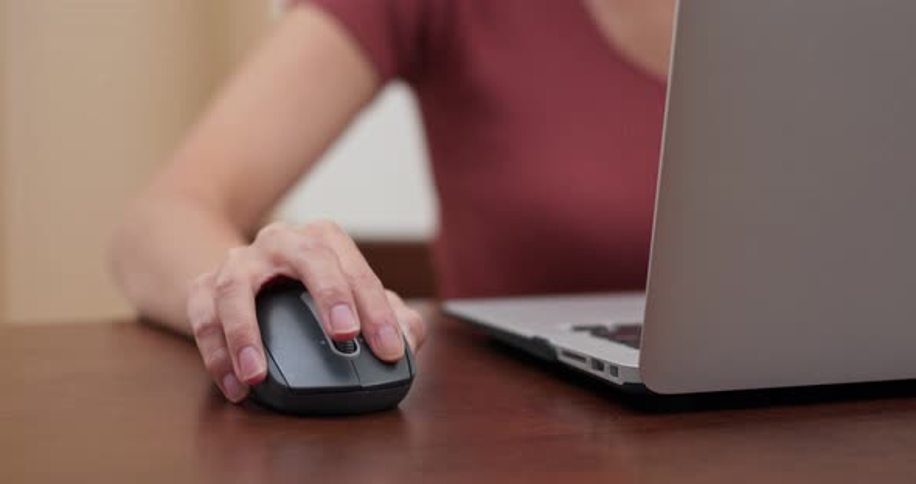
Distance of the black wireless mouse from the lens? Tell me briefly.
673 mm, roughly.

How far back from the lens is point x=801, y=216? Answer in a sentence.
I'd say 642 mm.

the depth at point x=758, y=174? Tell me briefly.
Roughly 632 mm from the viewpoint.

